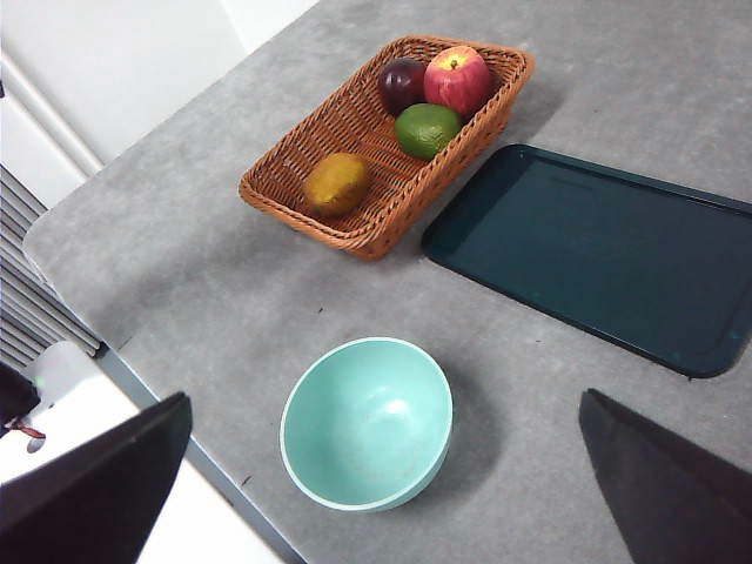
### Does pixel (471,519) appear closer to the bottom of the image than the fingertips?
yes

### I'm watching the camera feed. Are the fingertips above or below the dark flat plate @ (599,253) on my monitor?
below

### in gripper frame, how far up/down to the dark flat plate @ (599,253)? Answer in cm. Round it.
down 7

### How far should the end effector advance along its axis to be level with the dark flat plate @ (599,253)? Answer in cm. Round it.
31

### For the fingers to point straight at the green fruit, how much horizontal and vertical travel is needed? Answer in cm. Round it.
right 4; up 2

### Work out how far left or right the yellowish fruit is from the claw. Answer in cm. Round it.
left 5

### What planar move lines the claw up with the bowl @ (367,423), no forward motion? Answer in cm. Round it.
left 1; down 17

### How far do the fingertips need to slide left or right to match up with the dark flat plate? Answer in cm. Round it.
right 18

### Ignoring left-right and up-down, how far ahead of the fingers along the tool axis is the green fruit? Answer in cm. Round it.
44

